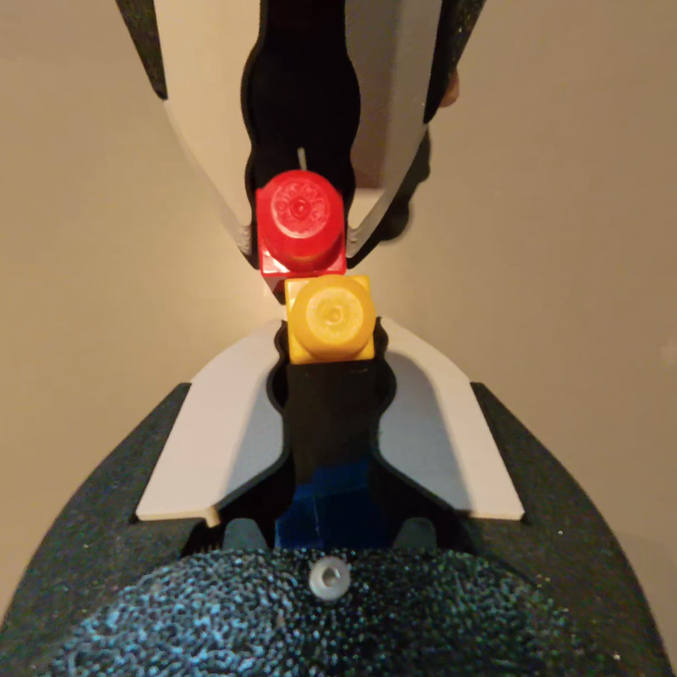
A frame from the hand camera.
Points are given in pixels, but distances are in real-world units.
Distance (point x=42, y=203, point x=105, y=87) ... 0.060 m
farther object (point x=563, y=422 | point x=378, y=547) ... point x=563, y=422
nearer of point x=367, y=187 and point x=297, y=26 ... point x=367, y=187
camera range to point x=42, y=203 ... 0.153 m
